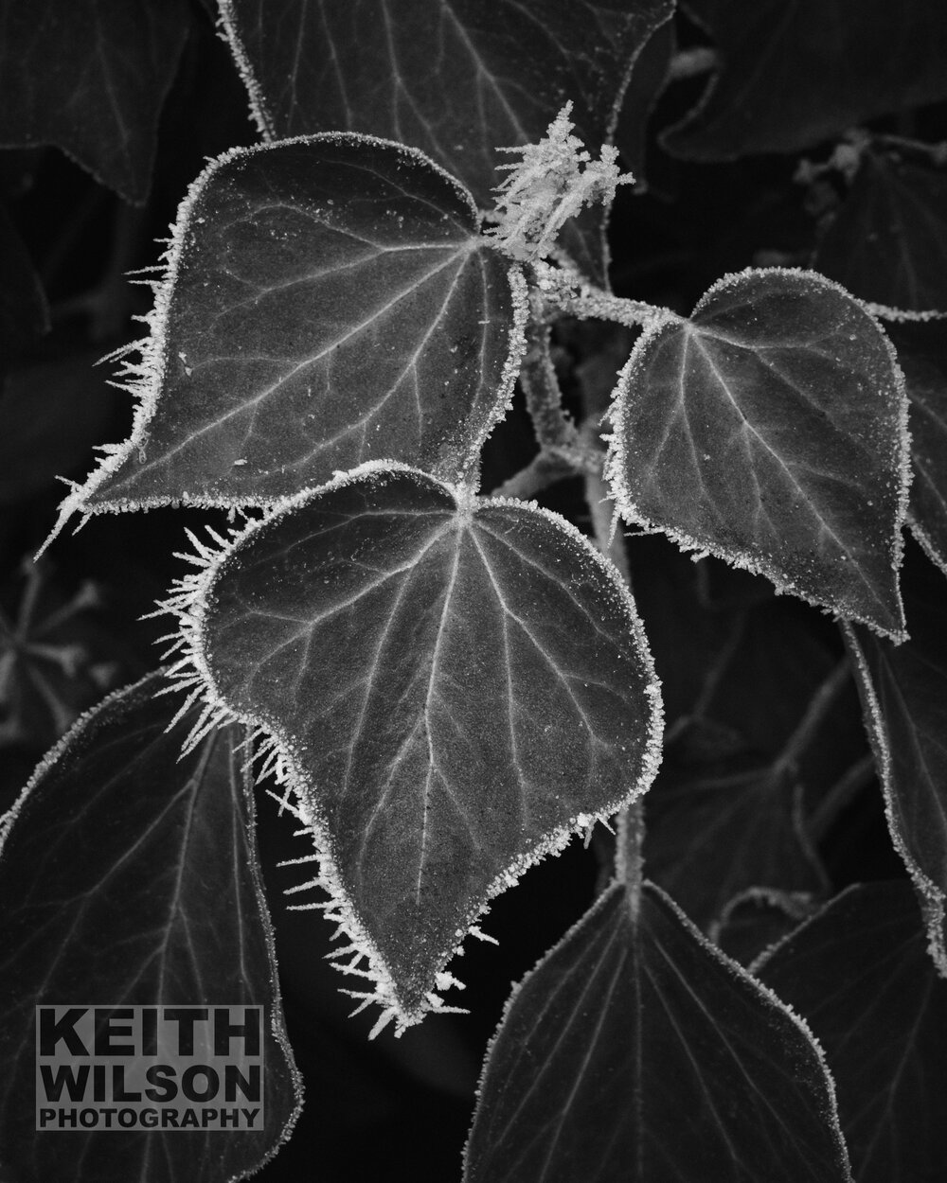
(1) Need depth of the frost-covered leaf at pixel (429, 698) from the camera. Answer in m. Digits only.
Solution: 0.19
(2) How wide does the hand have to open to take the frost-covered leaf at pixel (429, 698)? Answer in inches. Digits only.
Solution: 2
